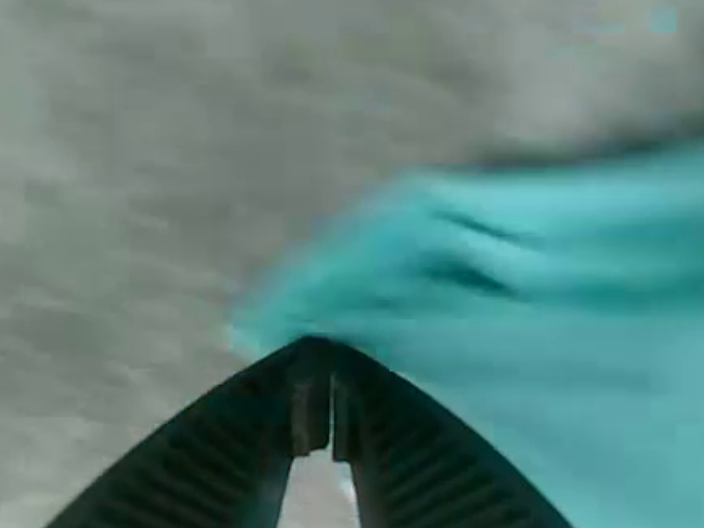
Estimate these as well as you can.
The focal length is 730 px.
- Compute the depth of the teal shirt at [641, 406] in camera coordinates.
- 5 in.
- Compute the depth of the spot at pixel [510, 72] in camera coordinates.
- 4 in.
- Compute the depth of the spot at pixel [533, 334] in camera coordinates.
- 5 in.
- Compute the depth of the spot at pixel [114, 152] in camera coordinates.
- 5 in.
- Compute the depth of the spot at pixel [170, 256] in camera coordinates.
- 5 in.
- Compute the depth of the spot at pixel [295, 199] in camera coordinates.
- 5 in.
